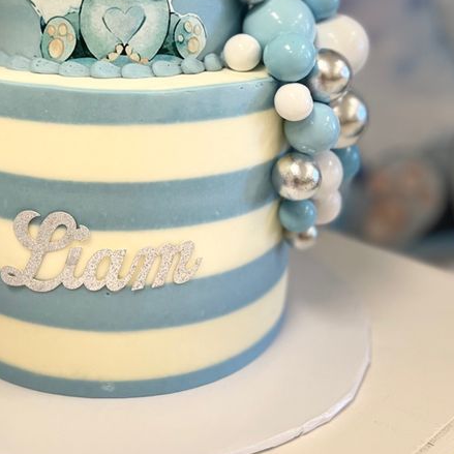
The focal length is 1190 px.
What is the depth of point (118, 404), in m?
0.705
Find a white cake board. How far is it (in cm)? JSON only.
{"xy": [139, 425], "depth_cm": 68.3}
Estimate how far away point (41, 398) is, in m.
0.710
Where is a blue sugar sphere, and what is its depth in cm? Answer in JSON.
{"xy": [279, 19], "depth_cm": 72.9}
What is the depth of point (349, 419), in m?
0.695
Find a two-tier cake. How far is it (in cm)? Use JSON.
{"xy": [115, 53], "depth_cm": 71.2}
